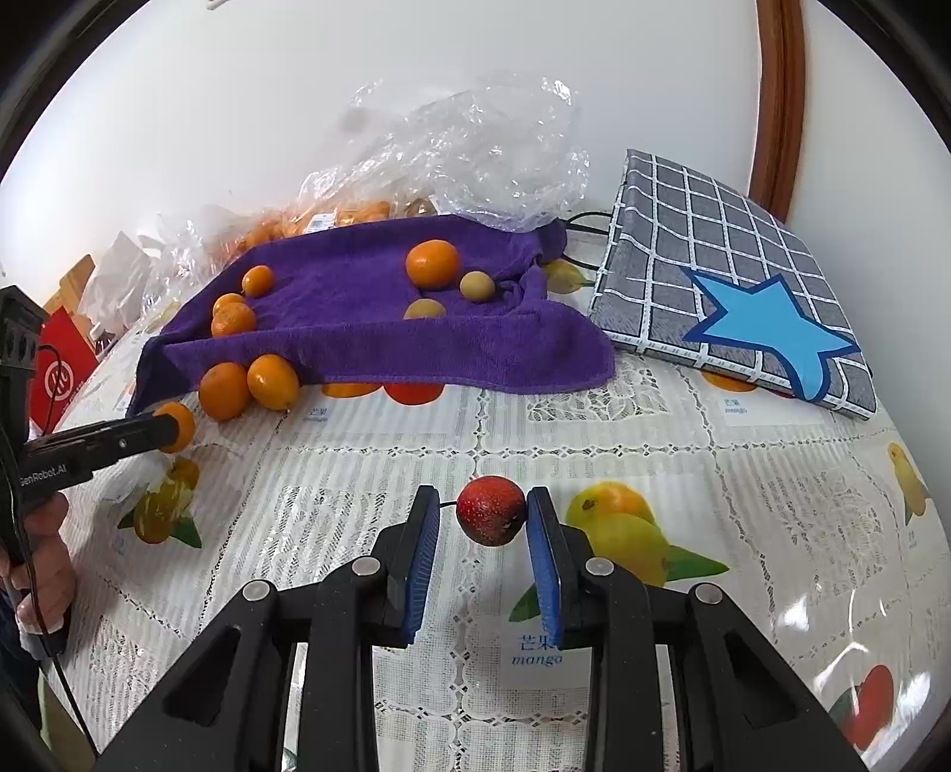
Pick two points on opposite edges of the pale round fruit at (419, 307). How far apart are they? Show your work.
True size ≈ 2.4 cm
Edge pixels: (406, 309), (444, 306)
Size in the image = sqrt((444 - 406)^2 + (309 - 306)^2) = 38 px
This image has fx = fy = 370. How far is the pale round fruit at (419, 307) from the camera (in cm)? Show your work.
Depth = focal length * true size / size in the image = 370 * 2.4 / 38 = 23.4 cm
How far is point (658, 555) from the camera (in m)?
0.128
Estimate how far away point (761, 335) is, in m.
0.192
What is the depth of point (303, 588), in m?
0.071
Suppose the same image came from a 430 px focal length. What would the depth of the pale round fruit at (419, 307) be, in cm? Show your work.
Depth = focal length * true size / size in the image = 430 * 2.4 / 38 = 27.2 cm
